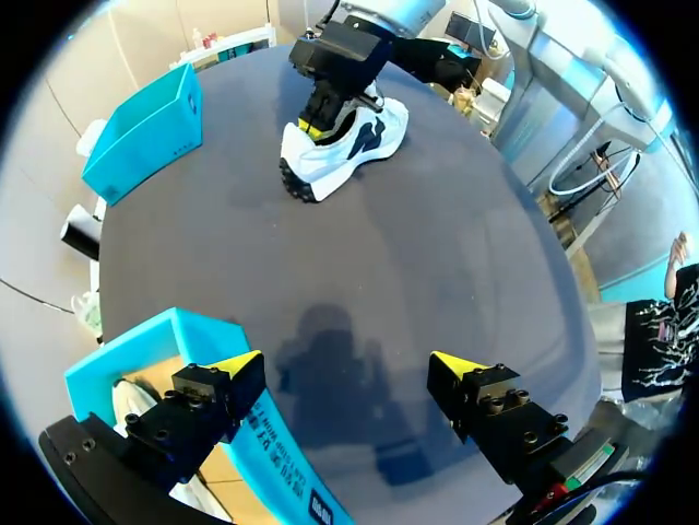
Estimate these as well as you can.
sensor-to-point [403, 399] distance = 26 cm
point [307, 312] depth value = 29 cm
more distant: point [264, 156] or point [284, 312] = point [264, 156]
depth at point [458, 335] = 29 cm
